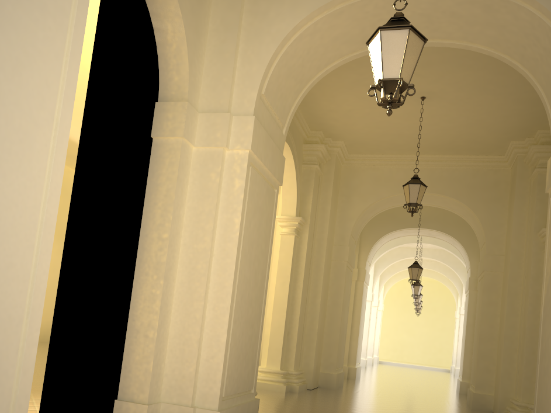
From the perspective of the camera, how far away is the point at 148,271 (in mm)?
5953

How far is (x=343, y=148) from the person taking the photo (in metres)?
14.3

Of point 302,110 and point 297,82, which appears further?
point 302,110

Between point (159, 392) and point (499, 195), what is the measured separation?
10995 mm

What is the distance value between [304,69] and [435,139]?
265 inches

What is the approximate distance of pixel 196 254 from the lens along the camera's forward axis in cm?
617

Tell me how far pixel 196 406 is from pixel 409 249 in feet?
75.2

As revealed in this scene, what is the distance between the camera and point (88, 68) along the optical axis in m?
11.9

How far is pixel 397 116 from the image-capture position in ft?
40.0

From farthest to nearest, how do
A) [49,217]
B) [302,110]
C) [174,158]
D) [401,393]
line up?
[401,393], [302,110], [174,158], [49,217]

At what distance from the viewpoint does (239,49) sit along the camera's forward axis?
269 inches

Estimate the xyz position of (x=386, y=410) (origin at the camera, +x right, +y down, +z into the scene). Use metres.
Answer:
(2.38, 4.33, 10.43)

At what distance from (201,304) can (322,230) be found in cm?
804

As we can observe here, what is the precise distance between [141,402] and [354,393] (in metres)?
8.77

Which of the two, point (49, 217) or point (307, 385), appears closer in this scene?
point (49, 217)

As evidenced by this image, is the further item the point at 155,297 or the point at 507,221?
the point at 507,221

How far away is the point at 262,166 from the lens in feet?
22.7

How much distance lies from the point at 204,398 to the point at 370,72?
7.24m

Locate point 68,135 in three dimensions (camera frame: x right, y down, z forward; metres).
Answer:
(-1.30, -0.44, 3.30)

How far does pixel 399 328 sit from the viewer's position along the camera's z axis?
38678 mm

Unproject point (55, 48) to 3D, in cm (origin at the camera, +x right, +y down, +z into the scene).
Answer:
(-130, -92, 321)

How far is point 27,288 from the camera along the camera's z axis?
2.93 m

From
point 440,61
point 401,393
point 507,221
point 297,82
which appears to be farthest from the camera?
point 401,393
